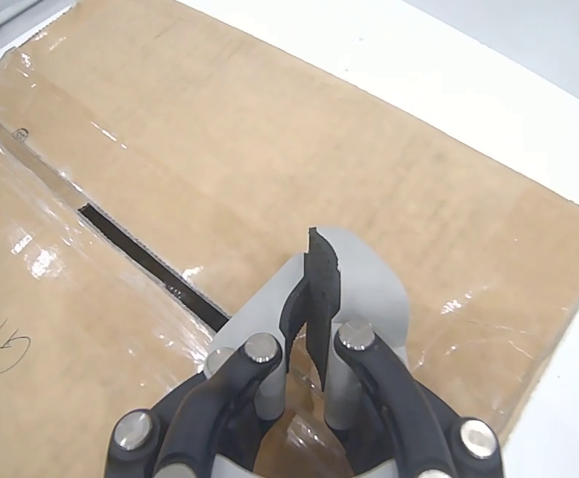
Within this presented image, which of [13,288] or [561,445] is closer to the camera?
[13,288]

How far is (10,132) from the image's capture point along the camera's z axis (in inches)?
6.93

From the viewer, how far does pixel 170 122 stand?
167mm

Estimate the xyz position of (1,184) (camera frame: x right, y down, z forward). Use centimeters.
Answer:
(-13.0, -2.4, 16.0)

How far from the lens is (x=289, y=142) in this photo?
0.506 ft

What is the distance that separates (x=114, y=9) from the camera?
0.212m

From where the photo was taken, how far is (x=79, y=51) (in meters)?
0.198

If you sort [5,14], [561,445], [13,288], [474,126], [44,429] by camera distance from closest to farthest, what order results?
[44,429]
[13,288]
[561,445]
[474,126]
[5,14]

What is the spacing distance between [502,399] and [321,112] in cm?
13.4

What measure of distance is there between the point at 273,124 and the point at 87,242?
0.300 feet

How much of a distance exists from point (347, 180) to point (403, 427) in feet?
0.323

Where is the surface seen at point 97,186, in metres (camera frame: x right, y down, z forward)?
(-0.084, -0.022, 0.154)

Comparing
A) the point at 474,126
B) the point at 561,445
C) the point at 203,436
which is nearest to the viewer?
the point at 203,436

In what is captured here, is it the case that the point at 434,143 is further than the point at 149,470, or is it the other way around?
the point at 434,143

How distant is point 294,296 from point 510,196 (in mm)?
96

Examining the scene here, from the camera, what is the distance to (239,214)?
5.52 inches

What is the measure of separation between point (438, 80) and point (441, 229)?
1.051 feet

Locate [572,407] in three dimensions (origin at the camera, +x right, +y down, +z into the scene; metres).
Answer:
(0.210, 0.126, 0.232)

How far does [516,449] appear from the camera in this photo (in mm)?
226

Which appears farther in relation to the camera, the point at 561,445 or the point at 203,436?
the point at 561,445

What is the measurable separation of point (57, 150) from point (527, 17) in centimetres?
175.1

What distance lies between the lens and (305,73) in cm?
17.3

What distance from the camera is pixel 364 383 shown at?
0.075 metres
